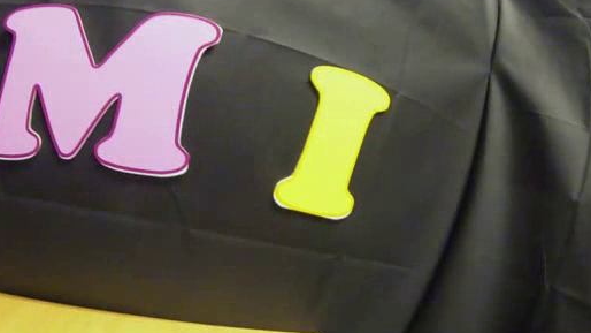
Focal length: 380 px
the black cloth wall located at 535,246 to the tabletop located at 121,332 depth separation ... 5.0 inches.
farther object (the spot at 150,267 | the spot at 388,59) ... The spot at 388,59.
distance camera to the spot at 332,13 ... 25.6 inches.
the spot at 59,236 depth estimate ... 19.9 inches.
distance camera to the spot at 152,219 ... 22.2 inches.
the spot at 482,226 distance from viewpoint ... 30.2 inches.
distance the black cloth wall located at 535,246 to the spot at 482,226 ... 5.7 inches.
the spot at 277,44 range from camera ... 24.1 inches.
